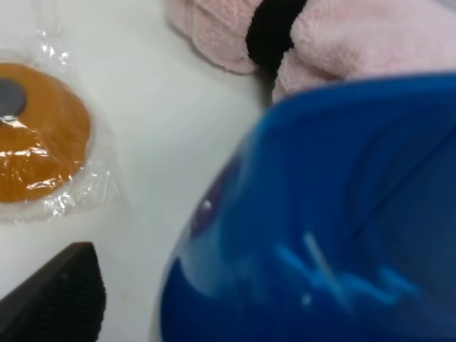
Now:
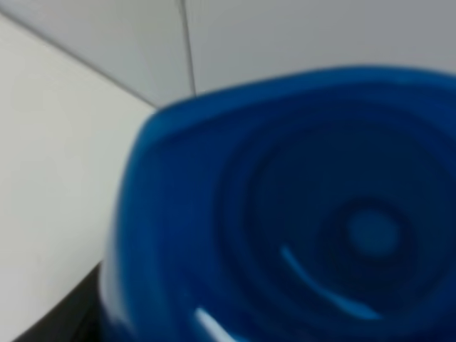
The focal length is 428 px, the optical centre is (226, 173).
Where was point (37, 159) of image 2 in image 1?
out of view
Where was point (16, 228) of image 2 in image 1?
out of view
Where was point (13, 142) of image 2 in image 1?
out of view
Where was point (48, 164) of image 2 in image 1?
out of view
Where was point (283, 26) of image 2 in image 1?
out of view
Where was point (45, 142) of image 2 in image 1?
out of view
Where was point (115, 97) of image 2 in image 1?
out of view
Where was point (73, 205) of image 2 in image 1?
out of view
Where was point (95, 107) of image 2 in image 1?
out of view
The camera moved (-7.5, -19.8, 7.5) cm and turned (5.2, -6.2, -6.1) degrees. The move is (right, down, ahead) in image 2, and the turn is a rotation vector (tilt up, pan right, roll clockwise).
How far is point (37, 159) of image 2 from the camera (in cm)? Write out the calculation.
Same point in image 1: out of view, so can't triangulate
Depth by eye ≈ 32.2 cm
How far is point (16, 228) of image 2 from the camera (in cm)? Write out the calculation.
Same point in image 1: out of view, so can't triangulate
Depth by eye ≈ 28.7 cm
